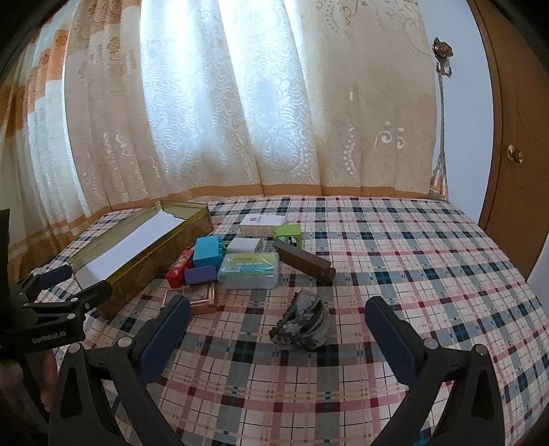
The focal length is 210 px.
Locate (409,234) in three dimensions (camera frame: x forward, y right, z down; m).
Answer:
(0.340, 0.248, -0.004)

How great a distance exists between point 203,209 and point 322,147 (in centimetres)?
30.0

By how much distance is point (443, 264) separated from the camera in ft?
0.848

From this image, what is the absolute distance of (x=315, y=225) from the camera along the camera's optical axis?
15.61 inches

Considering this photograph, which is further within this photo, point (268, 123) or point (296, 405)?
point (268, 123)

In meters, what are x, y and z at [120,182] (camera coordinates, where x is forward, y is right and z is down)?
(0.550, -0.525, -0.181)

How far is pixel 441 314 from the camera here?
186mm

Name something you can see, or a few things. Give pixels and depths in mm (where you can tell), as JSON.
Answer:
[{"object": "green cube", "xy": [290, 235], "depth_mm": 319}, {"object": "wooden door", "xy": [515, 137]}, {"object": "clear green-labelled case", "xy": [249, 271]}, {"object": "open gold tin", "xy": [144, 264], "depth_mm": 276}, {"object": "brown bar", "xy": [304, 262], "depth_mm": 277}]

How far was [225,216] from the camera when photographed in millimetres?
463

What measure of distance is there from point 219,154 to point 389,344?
1.711ft

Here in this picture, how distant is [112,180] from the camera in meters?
0.543

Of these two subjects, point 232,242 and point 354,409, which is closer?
point 354,409

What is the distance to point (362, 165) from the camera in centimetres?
45.6

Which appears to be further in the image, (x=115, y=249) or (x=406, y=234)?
(x=115, y=249)

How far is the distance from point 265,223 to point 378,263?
7.79 inches

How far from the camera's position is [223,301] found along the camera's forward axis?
0.826ft

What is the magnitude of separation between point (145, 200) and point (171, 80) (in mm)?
381

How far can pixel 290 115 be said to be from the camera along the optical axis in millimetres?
406
